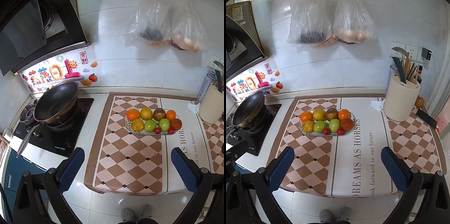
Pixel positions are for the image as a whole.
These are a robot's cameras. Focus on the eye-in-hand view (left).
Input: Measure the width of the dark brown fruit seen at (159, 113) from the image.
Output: I'd put it at 6.3 centimetres.
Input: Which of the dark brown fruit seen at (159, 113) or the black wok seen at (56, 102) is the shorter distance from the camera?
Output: Pretty sure it's the dark brown fruit.
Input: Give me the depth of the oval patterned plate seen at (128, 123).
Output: 49.5 centimetres or so.
